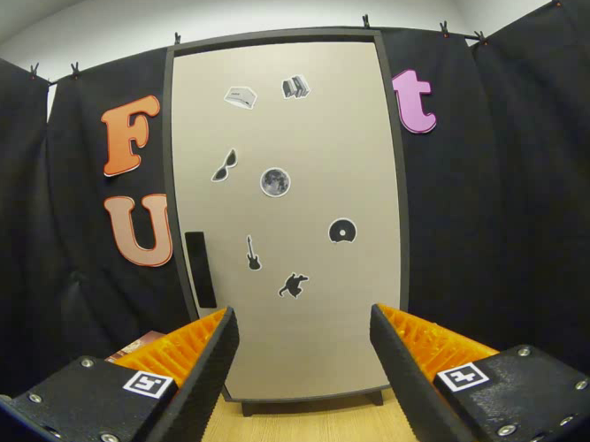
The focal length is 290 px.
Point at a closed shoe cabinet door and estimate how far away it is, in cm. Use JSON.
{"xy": [286, 214], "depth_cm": 46.0}
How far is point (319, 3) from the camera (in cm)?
125.4
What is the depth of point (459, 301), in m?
1.027
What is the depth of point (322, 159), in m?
0.460
